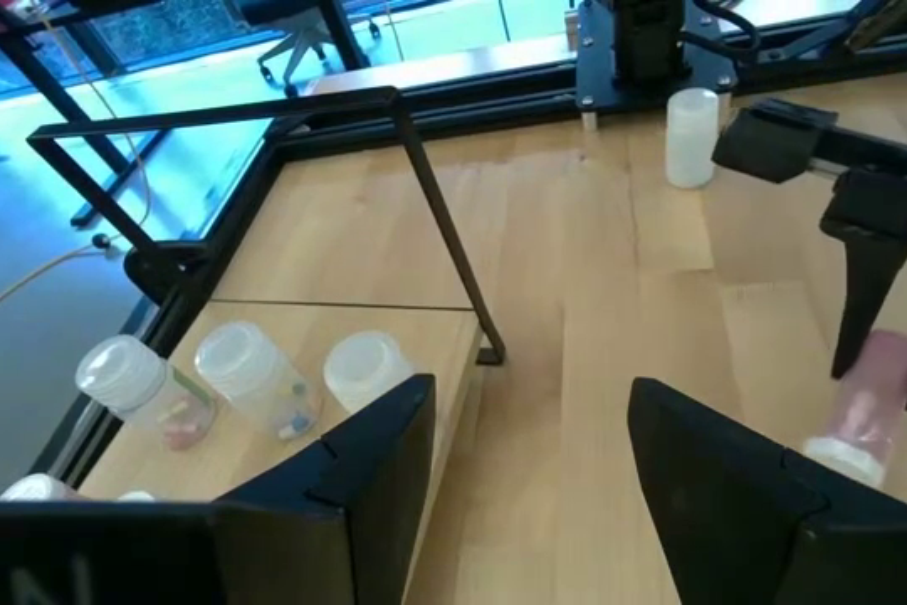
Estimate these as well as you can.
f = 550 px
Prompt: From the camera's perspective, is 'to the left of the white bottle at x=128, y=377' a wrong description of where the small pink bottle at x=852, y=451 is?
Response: yes

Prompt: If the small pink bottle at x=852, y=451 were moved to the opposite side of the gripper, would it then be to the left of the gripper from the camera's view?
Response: yes

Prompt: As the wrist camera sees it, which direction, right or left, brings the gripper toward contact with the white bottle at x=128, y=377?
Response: left

